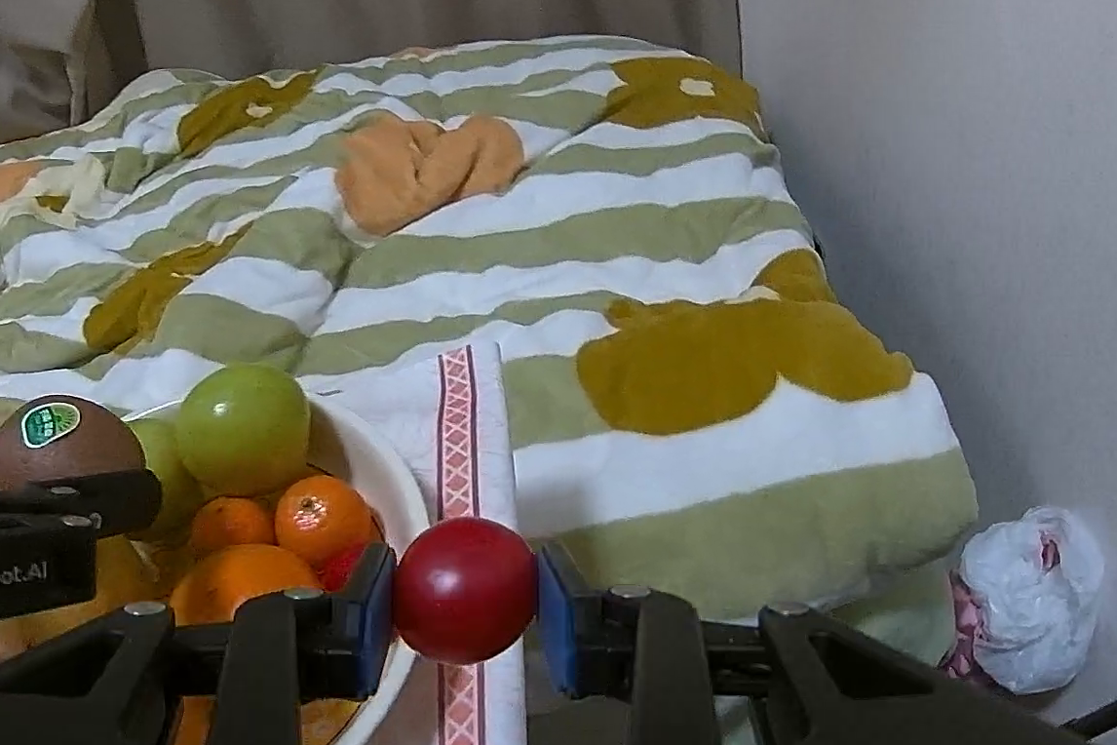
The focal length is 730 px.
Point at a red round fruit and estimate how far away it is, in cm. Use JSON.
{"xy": [463, 596], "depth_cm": 12.8}
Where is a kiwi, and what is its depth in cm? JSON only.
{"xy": [57, 437], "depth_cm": 20.7}
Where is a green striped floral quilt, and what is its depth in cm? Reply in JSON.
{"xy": [588, 204], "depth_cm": 73.9}
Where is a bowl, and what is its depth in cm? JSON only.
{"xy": [350, 450], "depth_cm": 29.6}
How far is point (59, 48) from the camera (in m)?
1.05
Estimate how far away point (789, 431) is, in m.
0.40
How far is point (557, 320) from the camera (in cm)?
56.4
